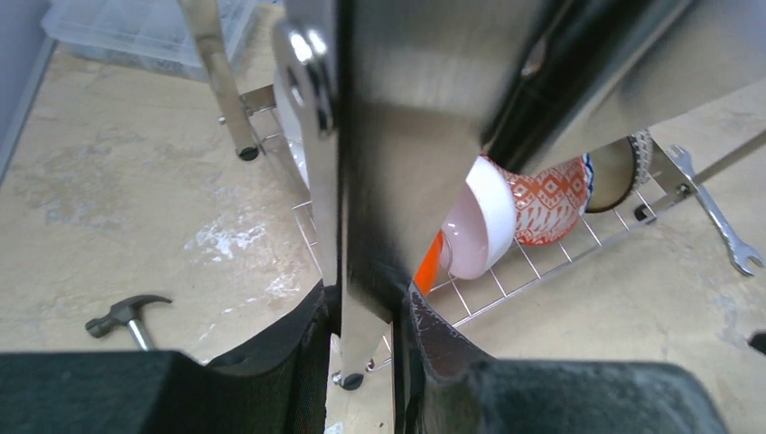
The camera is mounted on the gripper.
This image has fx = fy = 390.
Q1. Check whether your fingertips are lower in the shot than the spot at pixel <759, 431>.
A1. No.

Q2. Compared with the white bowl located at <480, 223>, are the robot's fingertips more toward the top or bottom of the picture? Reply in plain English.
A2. The robot's fingertips are closer to the bottom edge than the white bowl located at <480, 223>.

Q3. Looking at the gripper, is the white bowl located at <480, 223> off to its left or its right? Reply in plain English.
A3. Right!

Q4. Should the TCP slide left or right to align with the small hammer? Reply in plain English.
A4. Left!

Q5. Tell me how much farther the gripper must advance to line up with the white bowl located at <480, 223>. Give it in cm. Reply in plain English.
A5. About 10.8 cm, forward only.

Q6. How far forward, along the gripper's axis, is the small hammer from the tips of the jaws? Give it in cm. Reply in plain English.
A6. Close to 8.4 cm.

